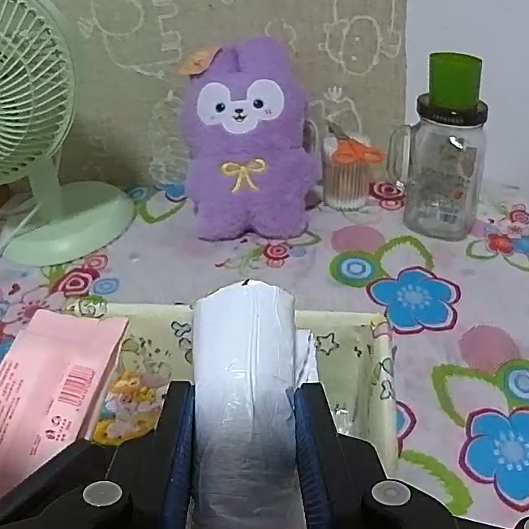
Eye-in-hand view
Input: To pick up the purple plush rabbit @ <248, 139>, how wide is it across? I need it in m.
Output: The purple plush rabbit @ <248, 139>: about 0.122 m.
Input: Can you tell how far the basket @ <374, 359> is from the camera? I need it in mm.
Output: Somewhere near 253 mm.
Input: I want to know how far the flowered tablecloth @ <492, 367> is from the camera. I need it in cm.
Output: I'd estimate 35.0 cm.
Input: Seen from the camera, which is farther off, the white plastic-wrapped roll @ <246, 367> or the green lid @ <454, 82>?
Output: The green lid lies farther out.
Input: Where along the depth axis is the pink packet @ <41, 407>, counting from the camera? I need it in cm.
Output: The pink packet @ <41, 407> sits about 13.4 cm away.
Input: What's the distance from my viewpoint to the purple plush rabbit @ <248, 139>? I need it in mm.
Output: About 487 mm.
